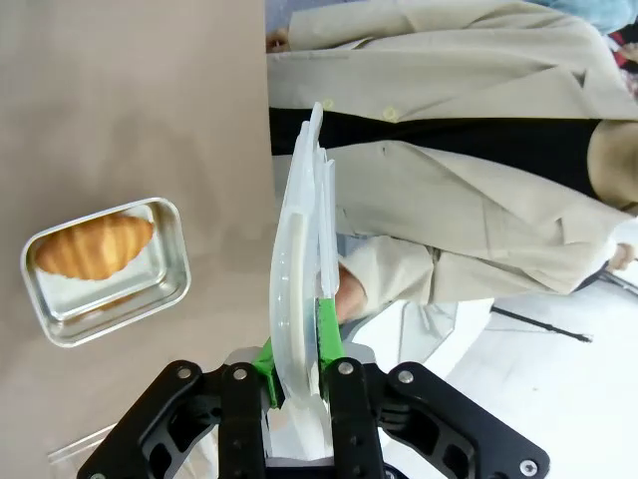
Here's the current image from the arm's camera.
Q: Camera distance of the spot at (x=254, y=160), in millimeters?
A: Looks like 484 mm.
Q: Judging by depth only, is the spot at (x=158, y=299) nearer to the viewer than the spot at (x=248, y=388)?
A: No
Q: Does the spot at (x=491, y=194) lie beyond 1000 mm of the camera?
A: No
Q: How far from the camera would you say the spot at (x=259, y=132) is, in millimeters?
A: The camera is 477 mm from the spot at (x=259, y=132).
Q: does the spot at (x=225, y=148) sit further than 700 mm away from the lens
A: No
Q: I'd like to know the distance between the spot at (x=259, y=132) and the spot at (x=158, y=299). In millimeters, please.
A: roughly 262 mm
